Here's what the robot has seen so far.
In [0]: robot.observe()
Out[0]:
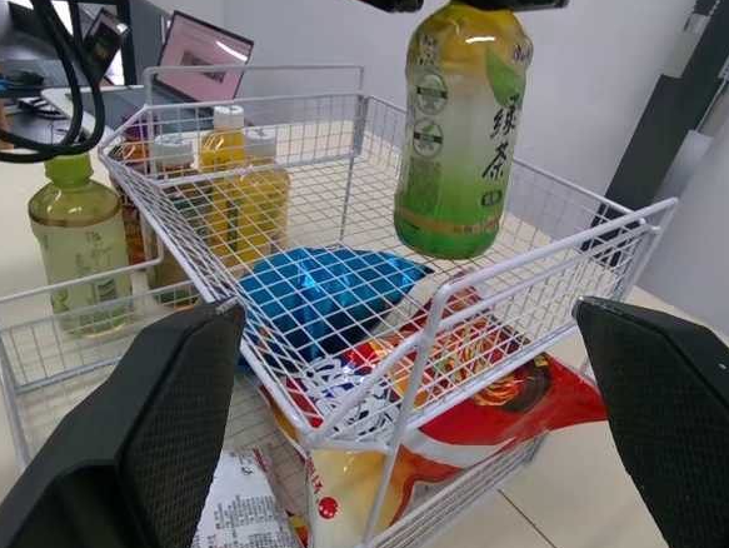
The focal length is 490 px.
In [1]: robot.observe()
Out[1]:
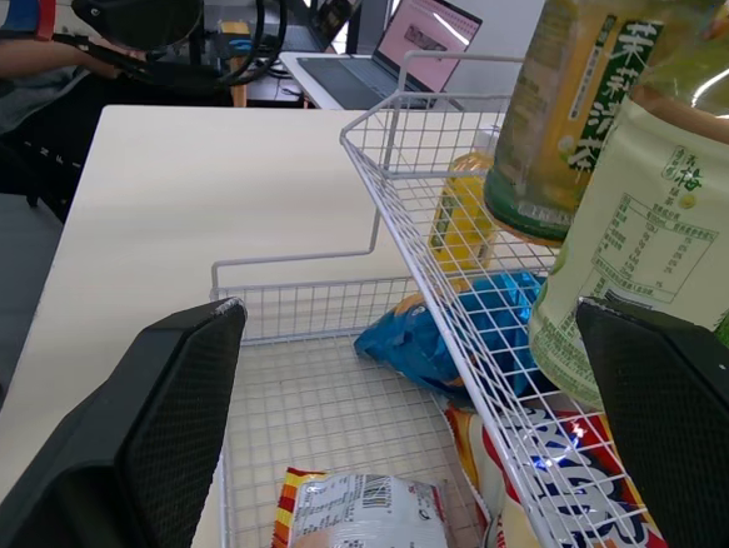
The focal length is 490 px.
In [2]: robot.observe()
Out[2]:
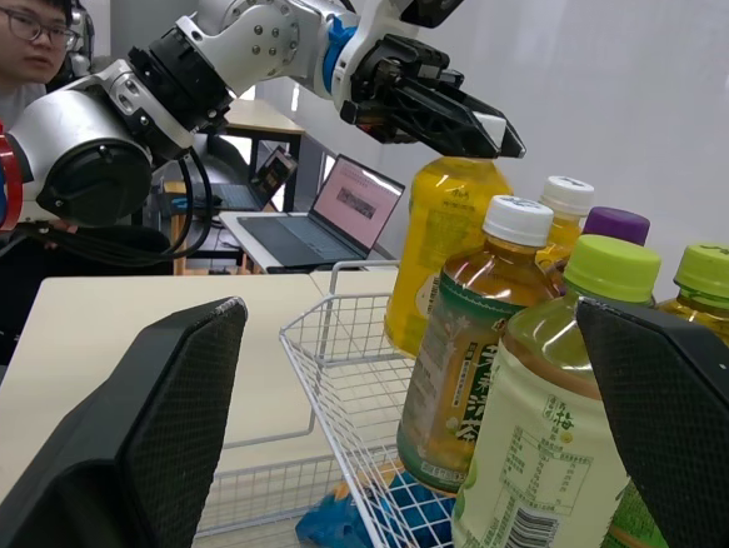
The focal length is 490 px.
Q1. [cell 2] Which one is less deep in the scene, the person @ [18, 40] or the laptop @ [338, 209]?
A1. person

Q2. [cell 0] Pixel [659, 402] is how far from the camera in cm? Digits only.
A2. 7.4

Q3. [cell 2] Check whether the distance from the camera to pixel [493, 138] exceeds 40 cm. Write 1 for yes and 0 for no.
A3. 0

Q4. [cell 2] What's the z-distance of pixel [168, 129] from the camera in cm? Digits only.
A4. 31.6

